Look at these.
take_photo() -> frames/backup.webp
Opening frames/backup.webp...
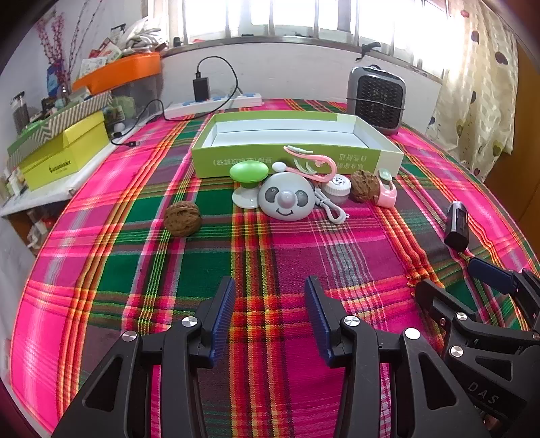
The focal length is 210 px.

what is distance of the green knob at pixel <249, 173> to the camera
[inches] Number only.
6.4
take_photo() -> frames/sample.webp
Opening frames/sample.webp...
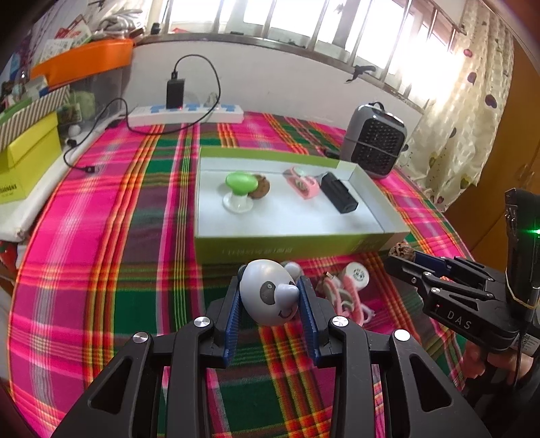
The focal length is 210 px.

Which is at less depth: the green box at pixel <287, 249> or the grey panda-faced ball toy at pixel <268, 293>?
grey panda-faced ball toy
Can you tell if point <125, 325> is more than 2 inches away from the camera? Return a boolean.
true
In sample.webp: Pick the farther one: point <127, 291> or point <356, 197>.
point <356, 197>
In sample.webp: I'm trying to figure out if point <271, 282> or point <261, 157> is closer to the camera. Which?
point <271, 282>
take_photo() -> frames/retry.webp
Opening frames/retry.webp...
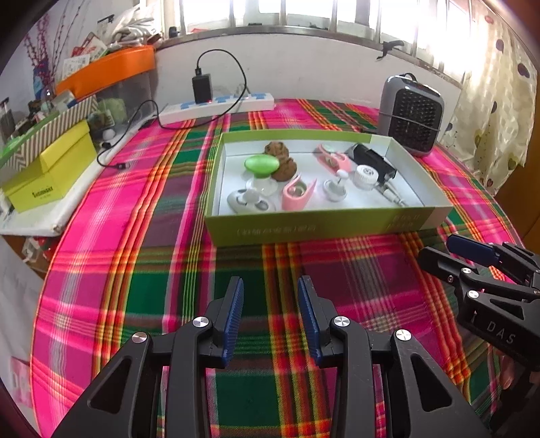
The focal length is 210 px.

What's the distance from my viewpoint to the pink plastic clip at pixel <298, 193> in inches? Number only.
7.3
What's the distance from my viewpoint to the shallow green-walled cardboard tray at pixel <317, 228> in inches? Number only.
6.1
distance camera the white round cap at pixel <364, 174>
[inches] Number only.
8.0
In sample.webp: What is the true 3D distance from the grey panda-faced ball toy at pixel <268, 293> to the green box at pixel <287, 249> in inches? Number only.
2.9
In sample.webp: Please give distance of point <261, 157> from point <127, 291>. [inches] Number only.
8.6
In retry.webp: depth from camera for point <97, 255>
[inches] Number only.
6.1
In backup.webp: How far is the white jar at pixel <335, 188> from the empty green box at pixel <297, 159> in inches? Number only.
1.7
